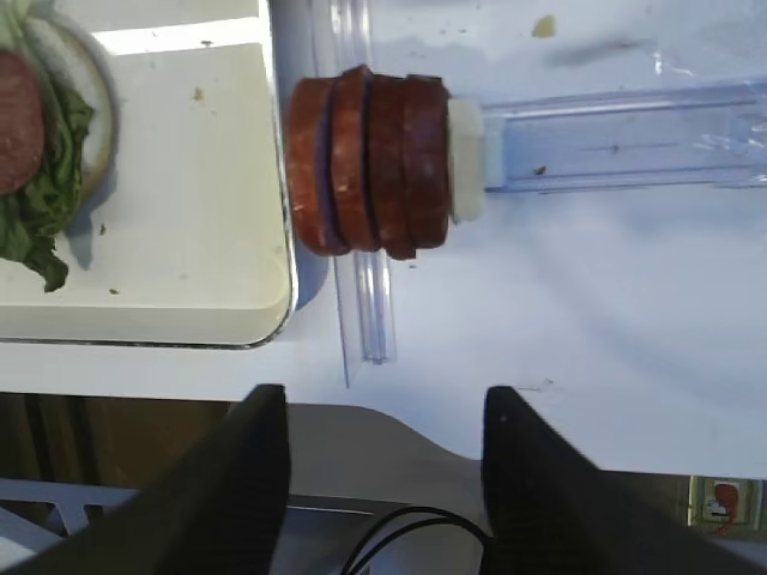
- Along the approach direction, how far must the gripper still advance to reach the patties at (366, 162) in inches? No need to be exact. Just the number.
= 3
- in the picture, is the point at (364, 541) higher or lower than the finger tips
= lower
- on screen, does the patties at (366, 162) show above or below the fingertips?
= above
